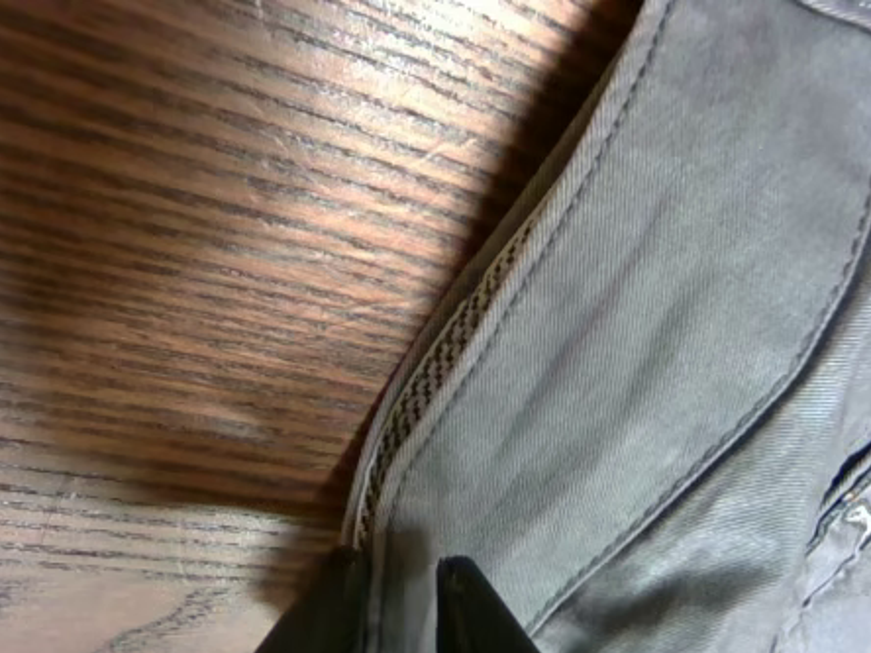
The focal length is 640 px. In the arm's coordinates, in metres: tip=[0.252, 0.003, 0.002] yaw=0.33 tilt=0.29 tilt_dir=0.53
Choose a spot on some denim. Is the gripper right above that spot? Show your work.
Denim: at (750, 322)
Spot straight below the gripper: (380, 531)
Offset right in the image ~ 0.070 m
Offset up in the image ~ 0.030 m
Image right, in the arm's axes = (cos(yaw), sin(yaw)) = (cos(0.33), sin(0.33)) = (0.946, 0.324)
Image up, in the arm's axes = (-sin(yaw), cos(yaw)) = (-0.324, 0.946)
Move = offset right * image right + offset up * image up = 0.070 * (0.946, 0.324) + 0.030 * (-0.324, 0.946) = (0.057, 0.051) m
Target = tip + move = (0.252, 0.003) + (0.057, 0.051) = (0.309, 0.054) m
Length of the move = sqrt(0.057**2 + 0.051**2) = 0.076 m
Lined up (within 0.02 m)? 0.076 >= 0.02, so no
